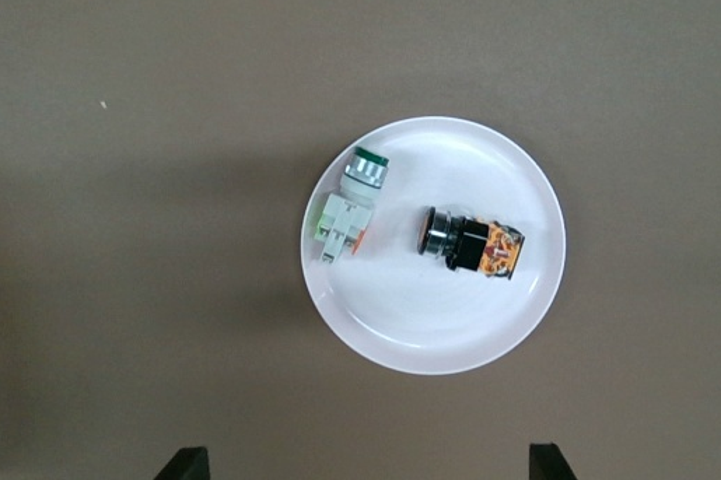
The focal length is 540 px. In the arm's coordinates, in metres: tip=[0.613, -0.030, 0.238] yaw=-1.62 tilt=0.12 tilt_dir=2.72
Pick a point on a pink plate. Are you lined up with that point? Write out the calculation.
Pink plate: pixel (374, 319)
Going straight down, the gripper lands at: (400, 266)
Offset right in the image ≈ -0.020 m
Offset up in the image ≈ -0.041 m
Image right, in the arm's axes = (cos(yaw), sin(yaw)) = (cos(-1.62), sin(-1.62)) = (-0.049, -0.999)
Image up, in the arm's axes = (-sin(yaw), cos(yaw)) = (0.999, -0.049)
Move = offset right × image right + offset up × image up = -0.020 × (-0.049, -0.999) + (-0.041) × (0.999, -0.049) = (-0.040, 0.022) m
Target = tip + move = (0.613, -0.030) + (-0.040, 0.022) = (0.573, -0.008) m
Length of the move = √((-0.040)² + 0.022²) = 0.046 m
Lined up (within 0.02 m)? 0.046 ≥ 0.02, so no
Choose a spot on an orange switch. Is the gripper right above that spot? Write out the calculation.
Orange switch: pixel (469, 242)
Going straight down, the gripper lands at: (400, 266)
Offset right in the image ≈ 0.048 m
Offset up in the image ≈ 0.023 m
Image right, in the arm's axes = (cos(yaw), sin(yaw)) = (cos(-1.62), sin(-1.62)) = (-0.049, -0.999)
Image up, in the arm's axes = (-sin(yaw), cos(yaw)) = (0.999, -0.049)
Move = offset right × image right + offset up × image up = 0.048 × (-0.049, -0.999) + 0.023 × (0.999, -0.049) = (0.021, -0.049) m
Target = tip + move = (0.613, -0.030) + (0.021, -0.049) = (0.634, -0.079) m
Length of the move = √(0.021² + (-0.049)²) = 0.053 m
Lined up (within 0.02 m)? 0.053 ≥ 0.02, so no
